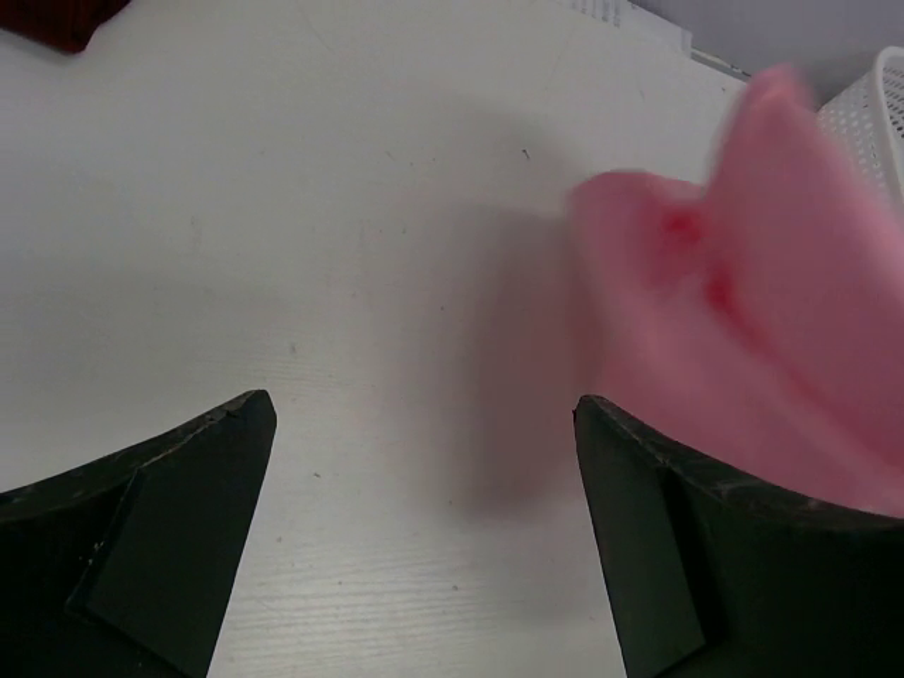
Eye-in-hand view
**Question:** You're trying to reach the cloth at 64,24. Move left or right?
**Answer:** left

**Question:** Checking: how far is the cloth at 64,24 from my camera right now in mm?
**Answer:** 317

